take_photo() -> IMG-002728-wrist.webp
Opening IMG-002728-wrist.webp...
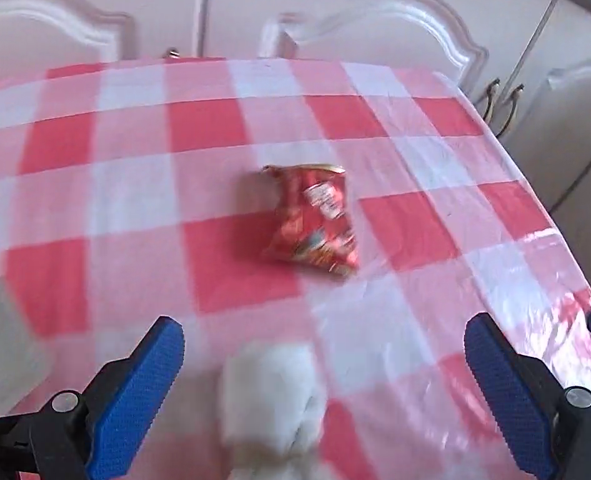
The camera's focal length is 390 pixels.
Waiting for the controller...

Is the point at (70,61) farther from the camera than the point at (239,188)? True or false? true
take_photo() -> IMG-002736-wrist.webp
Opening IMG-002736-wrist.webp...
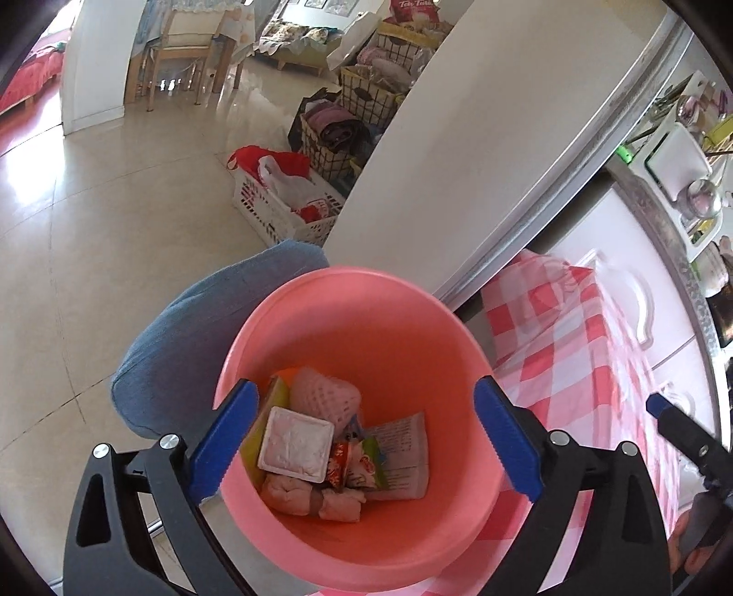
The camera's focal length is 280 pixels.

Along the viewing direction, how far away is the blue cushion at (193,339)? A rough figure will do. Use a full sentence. Seen from the camera, the blue cushion at (193,339) lies at a depth of 17 cm.
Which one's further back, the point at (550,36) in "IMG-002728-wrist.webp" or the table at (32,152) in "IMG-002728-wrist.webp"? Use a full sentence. Measured from the camera, the farther of the point at (550,36) in "IMG-002728-wrist.webp" and the table at (32,152) in "IMG-002728-wrist.webp" is the point at (550,36) in "IMG-002728-wrist.webp".
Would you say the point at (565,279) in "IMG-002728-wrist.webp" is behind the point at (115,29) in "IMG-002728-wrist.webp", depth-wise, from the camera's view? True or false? false
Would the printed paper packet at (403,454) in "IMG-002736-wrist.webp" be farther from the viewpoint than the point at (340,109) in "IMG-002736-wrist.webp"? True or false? false
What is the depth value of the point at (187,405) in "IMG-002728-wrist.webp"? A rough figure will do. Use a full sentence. Along the camera's viewing axis, the point at (187,405) in "IMG-002728-wrist.webp" is 16 cm out.
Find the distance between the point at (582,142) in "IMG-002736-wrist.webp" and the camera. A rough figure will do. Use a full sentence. The estimated depth of the point at (582,142) in "IMG-002736-wrist.webp" from the camera is 17 cm.
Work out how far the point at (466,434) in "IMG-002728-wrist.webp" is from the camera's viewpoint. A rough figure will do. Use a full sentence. Measured from the camera, the point at (466,434) in "IMG-002728-wrist.webp" is 17 cm away.
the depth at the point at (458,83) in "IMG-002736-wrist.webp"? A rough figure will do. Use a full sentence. Relative to the camera, the point at (458,83) in "IMG-002736-wrist.webp" sits at a depth of 25 cm.
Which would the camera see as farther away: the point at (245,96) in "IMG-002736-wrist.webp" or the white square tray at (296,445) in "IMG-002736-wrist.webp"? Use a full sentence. Comparing how far the point at (245,96) in "IMG-002736-wrist.webp" and the white square tray at (296,445) in "IMG-002736-wrist.webp" are from the camera, the farther is the point at (245,96) in "IMG-002736-wrist.webp".
